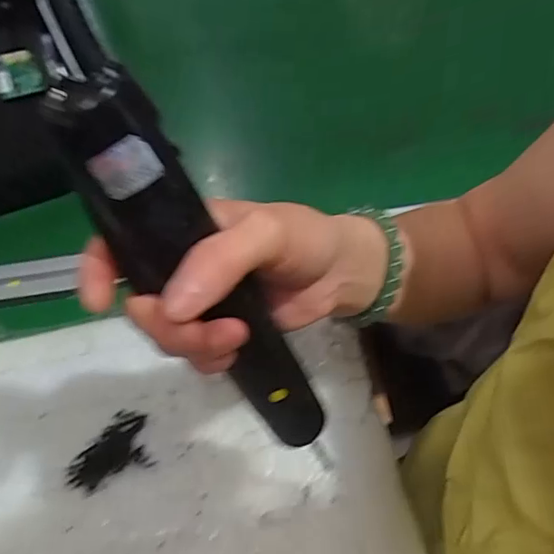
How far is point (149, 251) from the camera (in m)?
0.21
